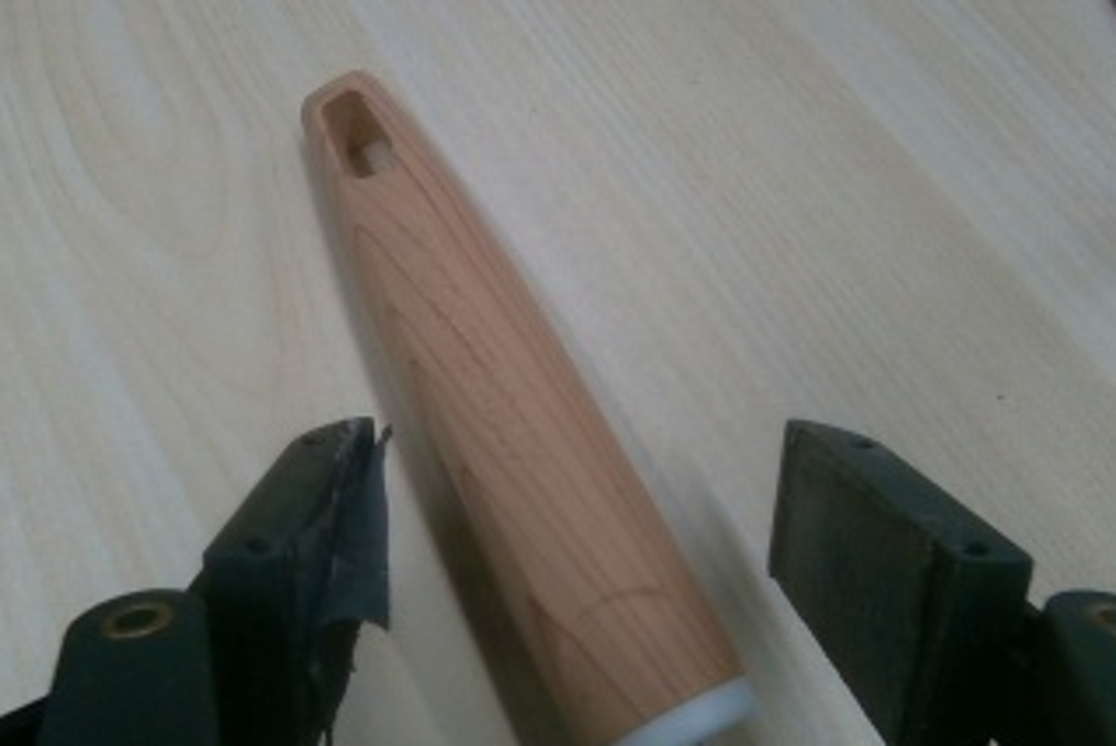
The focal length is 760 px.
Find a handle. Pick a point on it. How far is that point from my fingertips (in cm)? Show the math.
Where the fingertips would meet: pixel (566, 464), depth: about 11.2 cm
Handle: pixel (617, 625), depth: about 9.0 cm
Ahead = object depth - fingertip depth = 9.0 - 11.2 = -2.2 cm
Right of the fingertips: about 0.4 cm
Down from the fingertips: about 1.8 cm
Distance = sqrt(ahead^2 + right^2 + down^2) = sqrt((-2.2)^2 + 0.4^2 + 1.8^2) = 2.9 cm
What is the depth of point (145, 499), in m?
0.117
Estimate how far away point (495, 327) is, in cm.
10.6
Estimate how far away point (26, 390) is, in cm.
12.3
